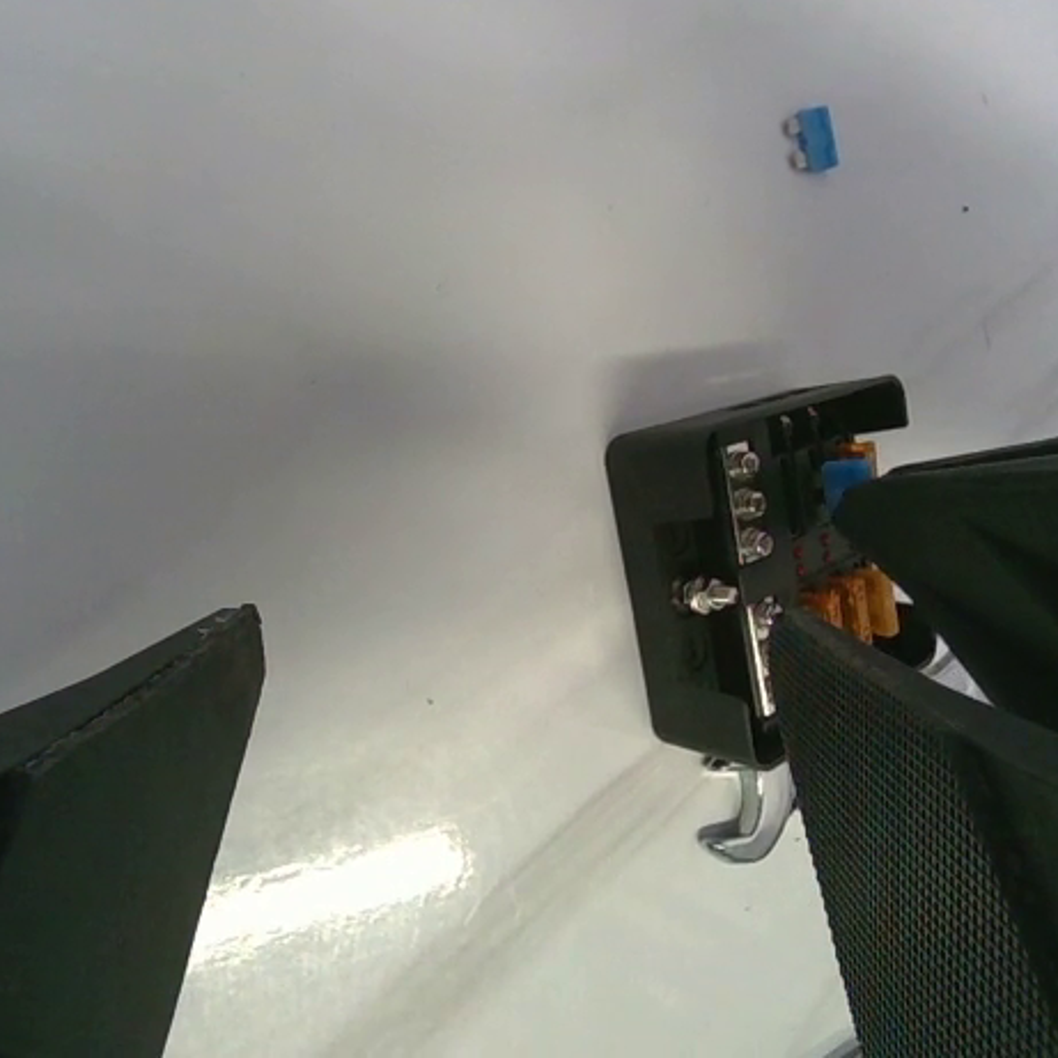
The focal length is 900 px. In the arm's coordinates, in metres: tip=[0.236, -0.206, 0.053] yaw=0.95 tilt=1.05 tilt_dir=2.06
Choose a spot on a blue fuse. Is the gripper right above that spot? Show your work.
Blue fuse: pixel (813, 129)
Going straight down, the gripper lands at: (348, 599)
Gap right in the image ≈ 0.155 m
Gap up in the image ≈ 0.137 m
Image right, in the arm's axes = (cos(yaw), sin(yaw)) = (cos(0.95), sin(0.95)) = (0.582, 0.813)
Image up, in the arm's axes = (-sin(yaw), cos(yaw)) = (-0.813, 0.582)
Move = gap right × image right + gap up × image up = 0.155 × (0.582, 0.813) + 0.137 × (-0.813, 0.582) = (-0.021, 0.206) m
Target = tip + move = (0.236, -0.206) + (-0.021, 0.206) = (0.215, 0.000) m
Distance to move = √((-0.021)² + 0.206²) = 0.207 m
Lined up (within 0.02 m)? 0.207 ≥ 0.02, so no
